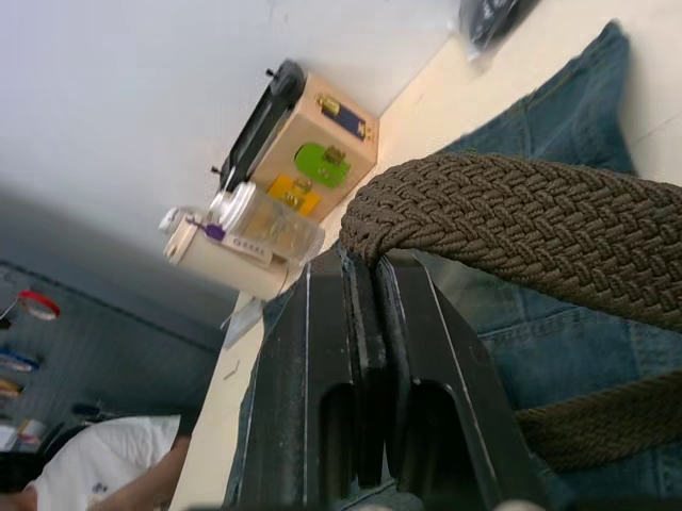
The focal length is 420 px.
Out of the spot at pixel column 323, row 91 and the spot at pixel column 583, row 291, the one further from the camera is the spot at pixel column 323, row 91.
The spot at pixel column 281, row 70 sits 57.8 cm from the camera.
The straight-line distance between the spot at pixel column 341, row 177 and the spot at pixel column 583, row 291 is 51.5 cm.
The depth of the spot at pixel column 91, row 293 is 88.9 cm.
